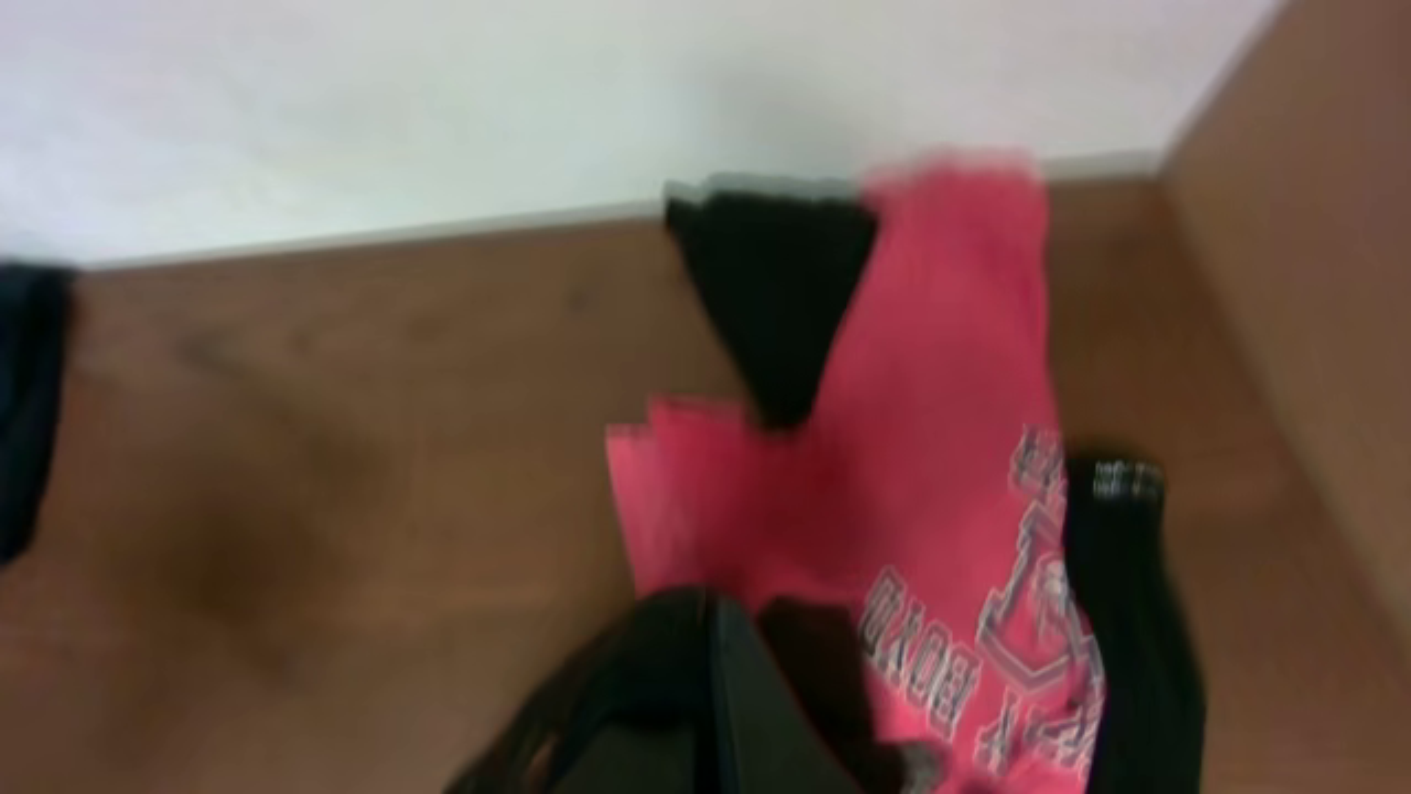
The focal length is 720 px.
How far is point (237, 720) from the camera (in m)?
0.48
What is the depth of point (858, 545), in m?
0.50
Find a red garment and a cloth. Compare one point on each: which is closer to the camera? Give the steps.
Red garment: at (885, 510), depth ≈ 50.8 cm
Cloth: at (31, 285), depth ≈ 61.3 cm
Comparison: 50.8 < 61.3
Closer to the camera: red garment
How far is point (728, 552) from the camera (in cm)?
50.6
